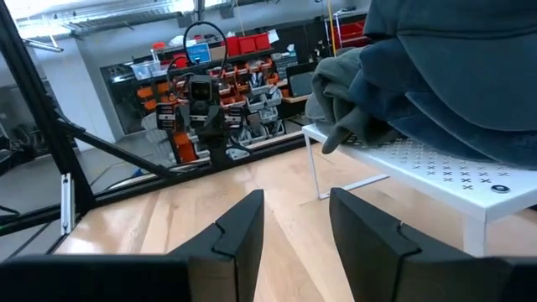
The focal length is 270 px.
**Horizontal alignment with the cloth at (353, 122) requires moving which way, left or right?**
right

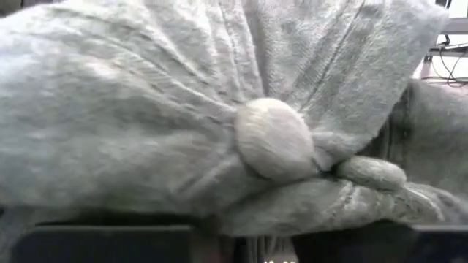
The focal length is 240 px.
**Horizontal alignment with the cloth at (143, 131) requires moving which way, left or right?**
left

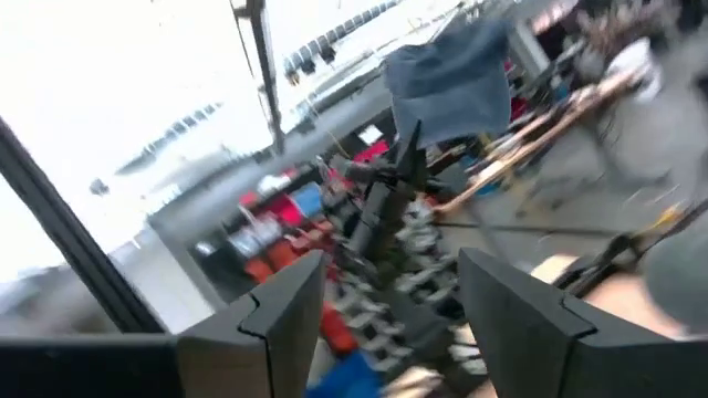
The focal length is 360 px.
**Horizontal alignment with the fabric at (446, 76) requires moving which way, left or right?**
right

